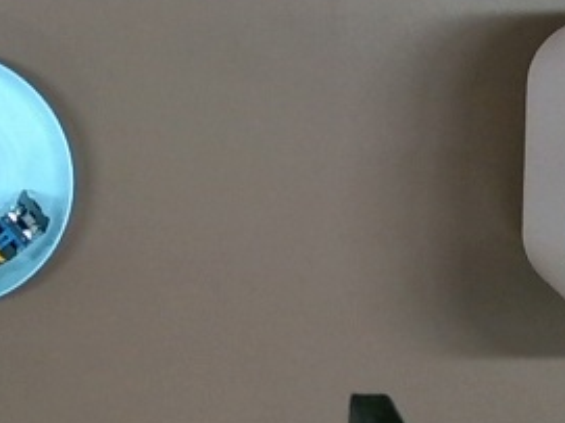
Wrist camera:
What depth would a depth sensor at the camera report for pixel (119, 224)? Tell me briefly.

It's about 583 mm away.

How far does pixel (305, 411) lie from the point of view of this shot? Tell me briefly.

Approximately 636 mm.

Compute the depth of pixel (290, 140) in camera coordinates. Tell me briefly.

587 mm.

What distance separates pixel (76, 417) from the camera? Tell me briefly.

Around 611 mm.

Pixel (436, 417) is less than 900 mm from camera, true? Yes or no?

Yes

What depth does the camera see pixel (488, 336) at? Tell me briefly.

Maybe 642 mm.

Say the depth of pixel (459, 257). Tell me briefly.

625 mm, roughly.

